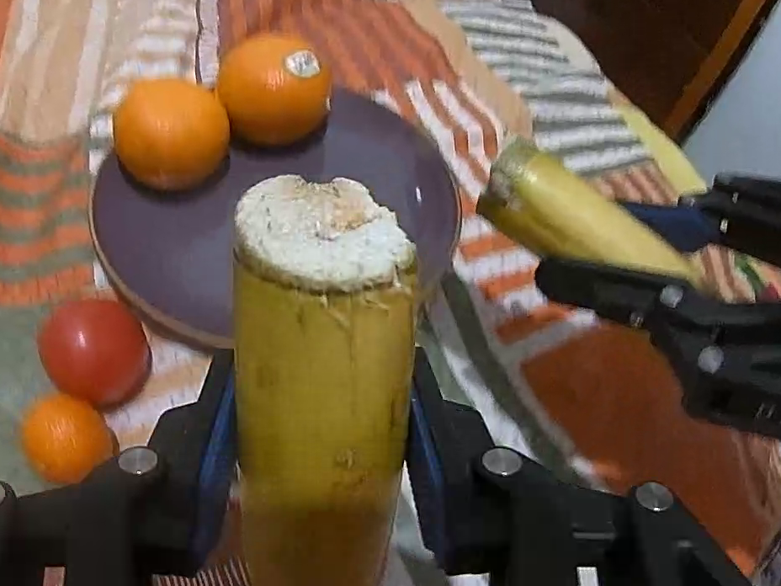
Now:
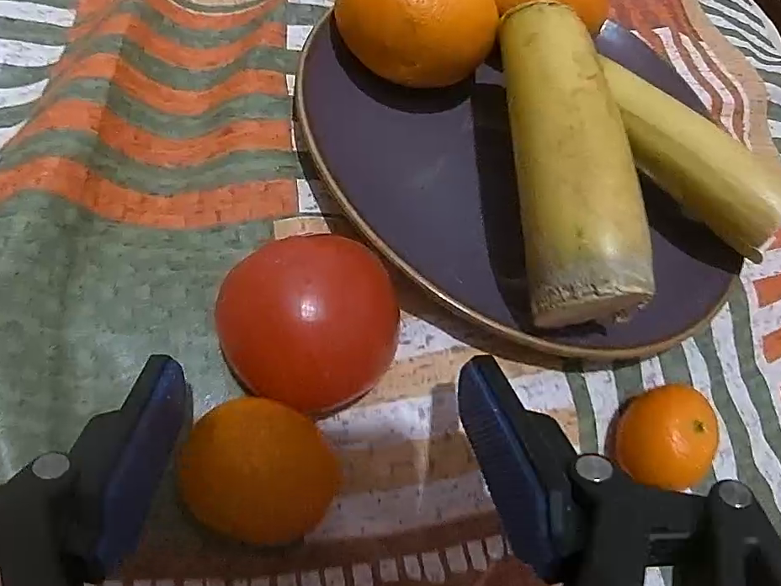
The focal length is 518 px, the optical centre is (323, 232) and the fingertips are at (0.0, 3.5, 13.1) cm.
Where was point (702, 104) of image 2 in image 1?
[437, 145]
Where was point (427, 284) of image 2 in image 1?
[163, 320]
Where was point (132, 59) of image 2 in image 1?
out of view
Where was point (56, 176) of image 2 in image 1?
out of view
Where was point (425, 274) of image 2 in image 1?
[172, 316]
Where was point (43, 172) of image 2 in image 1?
out of view
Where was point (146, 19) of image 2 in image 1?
out of view
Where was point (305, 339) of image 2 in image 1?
[79, 357]
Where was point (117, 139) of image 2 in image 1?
out of view
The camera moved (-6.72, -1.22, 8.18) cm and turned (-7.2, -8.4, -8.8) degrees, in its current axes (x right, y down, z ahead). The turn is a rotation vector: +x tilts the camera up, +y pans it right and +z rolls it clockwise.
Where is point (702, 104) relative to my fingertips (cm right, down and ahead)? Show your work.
Match in image 1: (437, 145)
Lens distortion: too large to triangulate
Depth by eye ≈ 19.5 cm
Right of the camera ≈ 18.3 cm
Down from the camera ≈ -6.1 cm
From the fingertips = (right, down, depth) − fingertips = (18.3, -6.1, 19.5) − (0.0, 3.5, 13.1) = (18.3, -9.6, 6.4) cm
Between the fingers? no
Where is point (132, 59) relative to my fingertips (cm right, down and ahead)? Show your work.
Match in image 1: out of view, so can't triangulate
Depth by eye ≈ 17.7 cm
Right of the camera ≈ -7.2 cm
Down from the camera ≈ -6.5 cm
From the fingertips = (right, down, depth) − fingertips = (-7.2, -6.5, 17.7) − (0.0, 3.5, 13.1) = (-7.2, -10.0, 4.6) cm
Between the fingers? no
